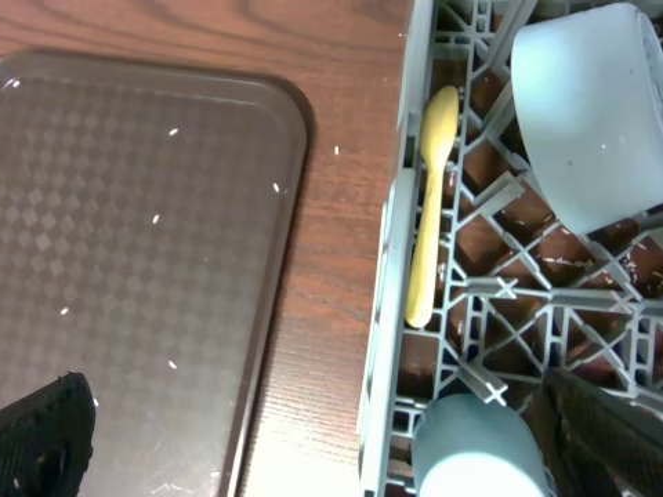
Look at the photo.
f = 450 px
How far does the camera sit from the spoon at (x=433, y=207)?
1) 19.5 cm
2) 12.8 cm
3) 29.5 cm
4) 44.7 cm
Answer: 3)
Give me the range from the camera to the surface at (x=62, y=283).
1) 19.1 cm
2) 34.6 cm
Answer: 2)
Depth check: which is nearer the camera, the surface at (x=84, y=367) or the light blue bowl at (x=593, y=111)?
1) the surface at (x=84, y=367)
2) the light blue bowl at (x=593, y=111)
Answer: 2)
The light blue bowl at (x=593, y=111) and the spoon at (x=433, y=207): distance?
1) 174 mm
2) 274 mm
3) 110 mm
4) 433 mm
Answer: 3)
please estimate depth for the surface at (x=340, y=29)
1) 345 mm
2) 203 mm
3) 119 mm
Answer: 1)
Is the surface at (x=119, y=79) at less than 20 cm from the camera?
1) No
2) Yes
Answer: 1)
